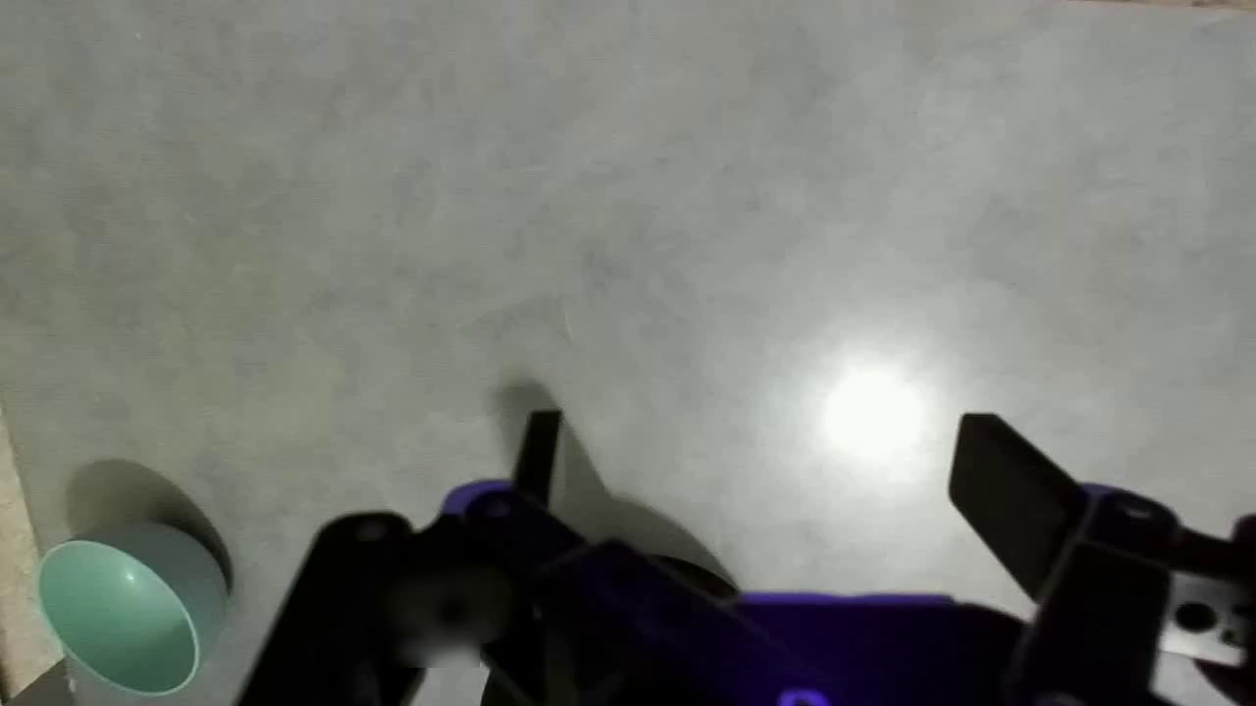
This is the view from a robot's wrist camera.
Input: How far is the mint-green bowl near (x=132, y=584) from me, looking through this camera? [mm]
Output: The mint-green bowl near (x=132, y=584) sits about 624 mm away.
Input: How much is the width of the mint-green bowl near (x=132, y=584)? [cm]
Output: My estimate is 14.4 cm.
